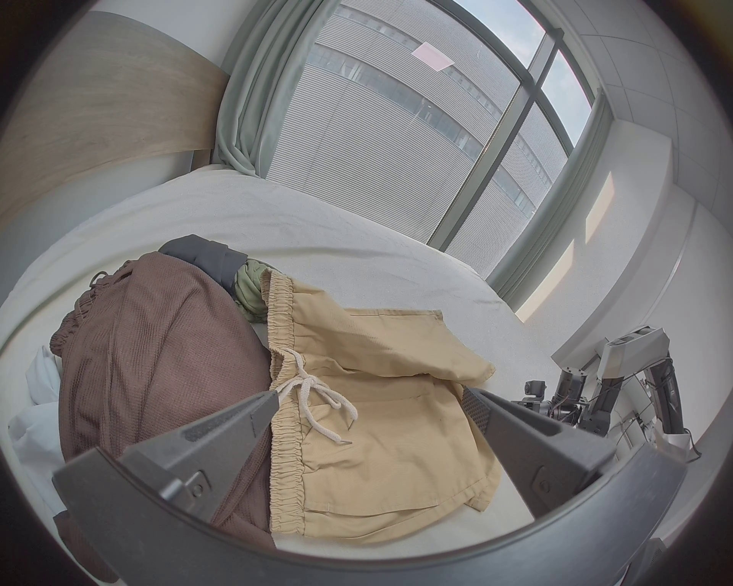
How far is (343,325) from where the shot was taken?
22.2 cm

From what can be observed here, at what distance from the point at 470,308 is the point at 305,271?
633 mm

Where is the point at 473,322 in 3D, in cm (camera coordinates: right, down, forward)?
(37.5, 10.2, 63.5)

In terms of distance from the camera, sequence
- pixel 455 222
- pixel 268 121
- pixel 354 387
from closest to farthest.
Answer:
1. pixel 354 387
2. pixel 268 121
3. pixel 455 222

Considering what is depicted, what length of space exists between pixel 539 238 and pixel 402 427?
2.119 meters

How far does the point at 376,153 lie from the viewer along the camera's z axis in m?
1.057

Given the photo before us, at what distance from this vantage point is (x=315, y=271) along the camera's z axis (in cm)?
43.7

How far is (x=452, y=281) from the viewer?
35.56 inches

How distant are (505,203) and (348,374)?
1.797 meters

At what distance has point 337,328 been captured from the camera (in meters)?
0.219

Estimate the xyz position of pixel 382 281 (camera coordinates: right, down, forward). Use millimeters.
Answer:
(45, -33, 553)

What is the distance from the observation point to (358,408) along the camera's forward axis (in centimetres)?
23.3

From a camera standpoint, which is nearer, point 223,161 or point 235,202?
point 235,202

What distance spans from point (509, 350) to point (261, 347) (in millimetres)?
759

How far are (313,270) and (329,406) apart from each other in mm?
303

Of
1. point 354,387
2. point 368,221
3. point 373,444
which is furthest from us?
point 368,221

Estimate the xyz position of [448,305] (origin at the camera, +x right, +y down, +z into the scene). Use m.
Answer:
(0.282, 0.040, 0.647)

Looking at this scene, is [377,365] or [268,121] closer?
[377,365]

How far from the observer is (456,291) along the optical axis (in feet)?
2.660

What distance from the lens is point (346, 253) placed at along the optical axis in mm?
587

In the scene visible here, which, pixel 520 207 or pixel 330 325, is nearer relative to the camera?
pixel 330 325

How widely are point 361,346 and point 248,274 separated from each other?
19.7 cm

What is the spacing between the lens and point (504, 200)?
1308 millimetres
